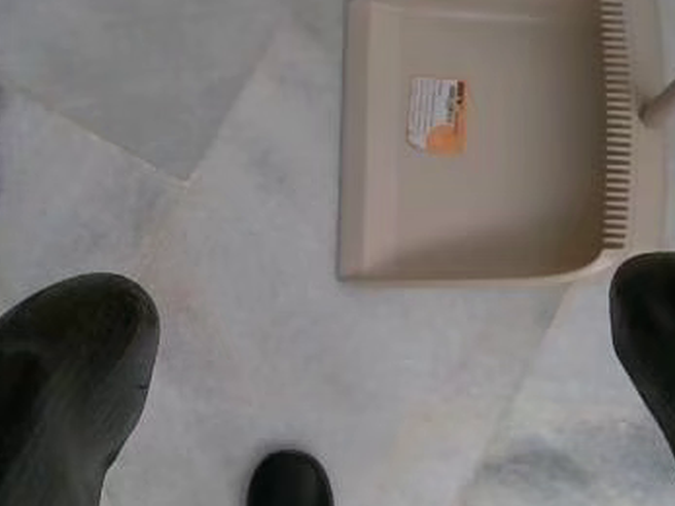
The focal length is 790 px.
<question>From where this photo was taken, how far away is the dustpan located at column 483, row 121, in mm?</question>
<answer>669</answer>
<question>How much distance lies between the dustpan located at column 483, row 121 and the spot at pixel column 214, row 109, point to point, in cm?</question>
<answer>22.9</answer>
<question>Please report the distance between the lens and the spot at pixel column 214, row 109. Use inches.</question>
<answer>26.8</answer>
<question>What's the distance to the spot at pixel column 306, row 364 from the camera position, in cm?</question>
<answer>65.4</answer>
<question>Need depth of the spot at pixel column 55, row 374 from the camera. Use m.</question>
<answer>0.072</answer>
